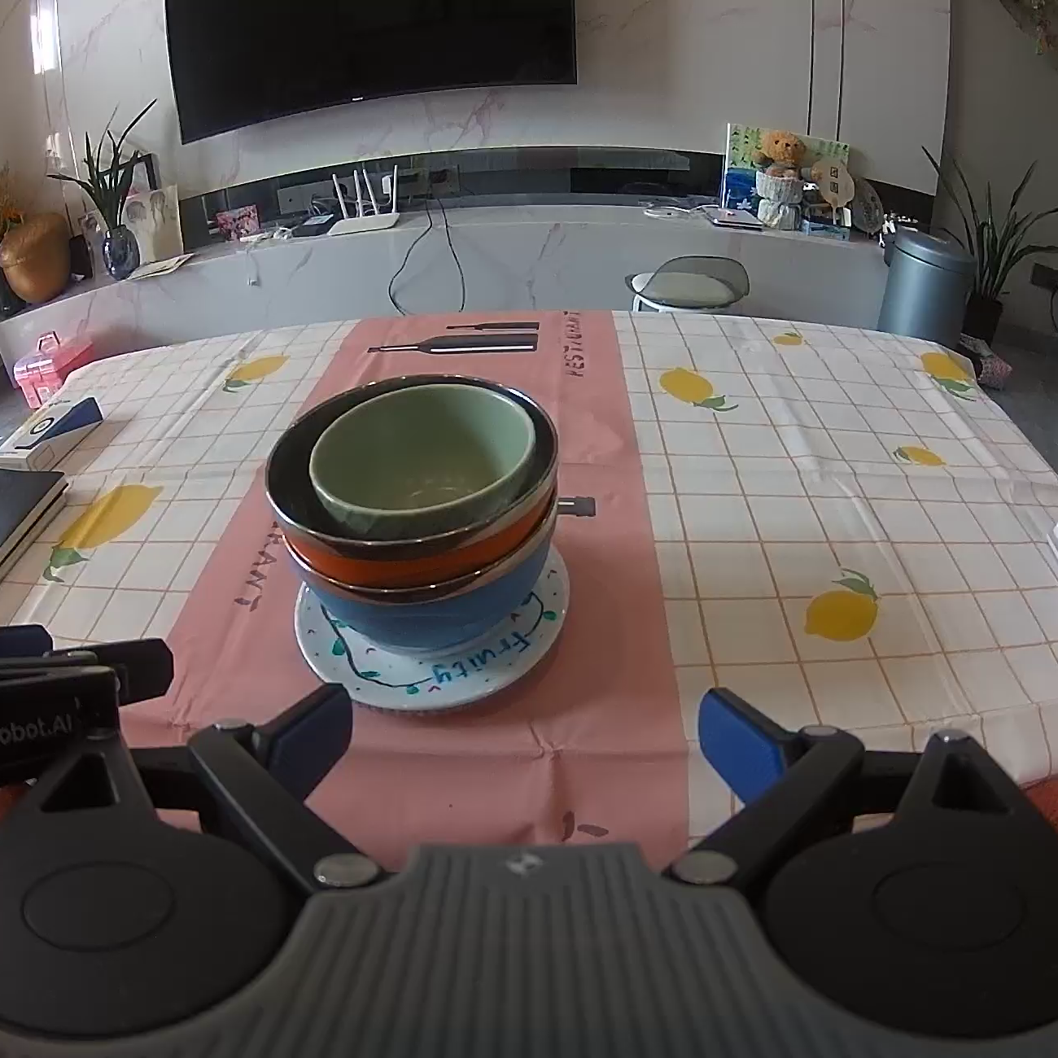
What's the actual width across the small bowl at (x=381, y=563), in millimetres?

It measures about 116 mm.

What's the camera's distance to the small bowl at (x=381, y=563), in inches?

That's 8.5 in.

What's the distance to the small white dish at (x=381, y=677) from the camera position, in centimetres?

Roughly 28.0 cm.

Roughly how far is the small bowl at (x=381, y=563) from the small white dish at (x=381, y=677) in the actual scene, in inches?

Around 3.4 in.

